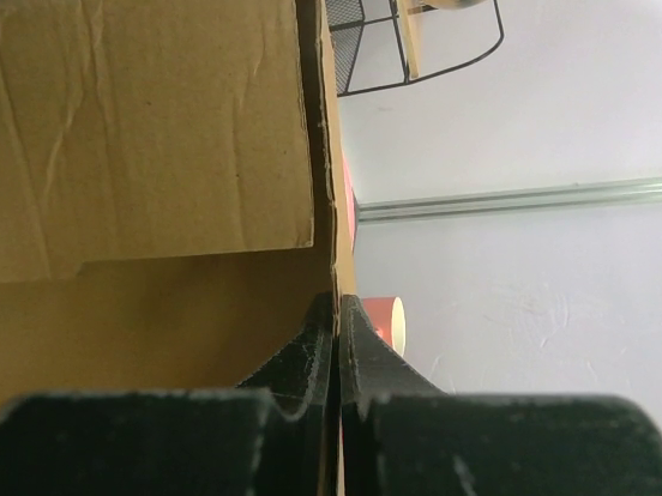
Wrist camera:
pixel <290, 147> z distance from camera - 4.1 inches
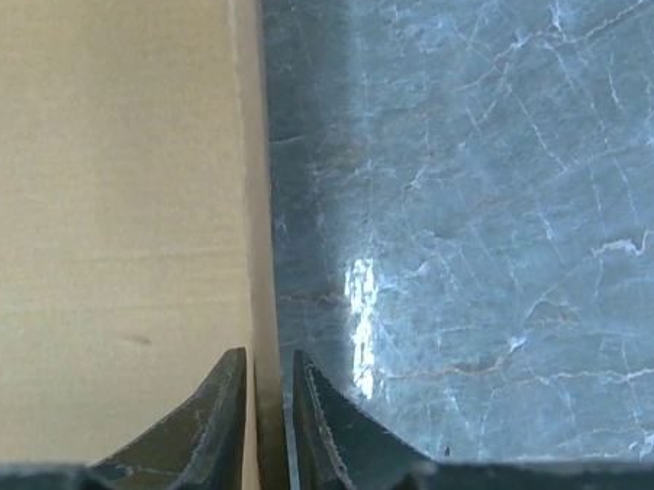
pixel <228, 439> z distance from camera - 3.4 inches
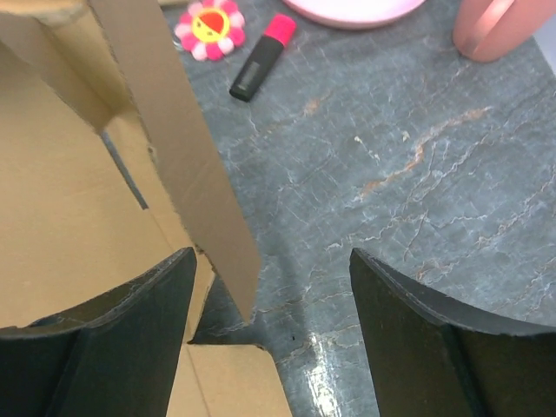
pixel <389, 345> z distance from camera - 3.9 inches
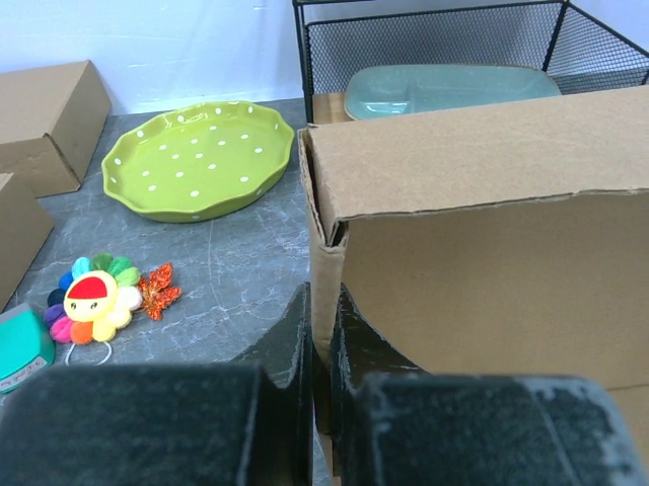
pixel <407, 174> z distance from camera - 3.9 inches
